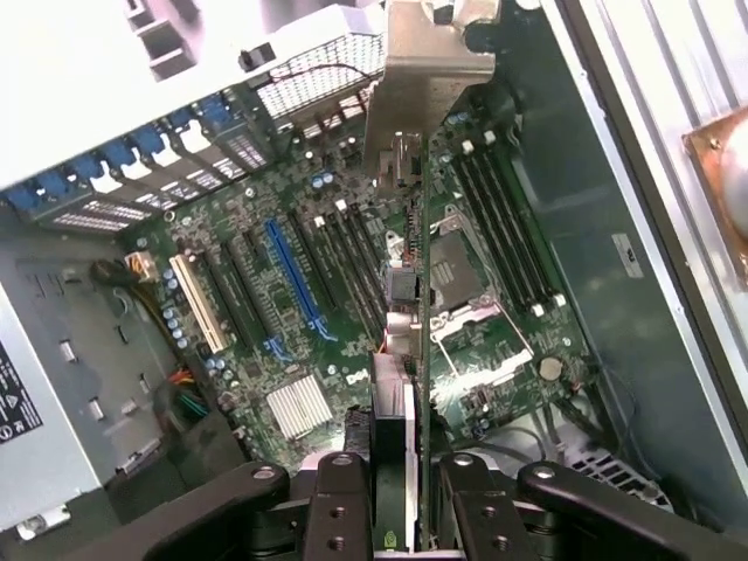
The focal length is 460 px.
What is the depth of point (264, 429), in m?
0.394
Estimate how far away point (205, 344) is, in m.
0.390
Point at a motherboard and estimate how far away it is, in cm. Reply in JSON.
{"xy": [271, 265], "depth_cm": 38.9}
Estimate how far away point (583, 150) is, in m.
0.271
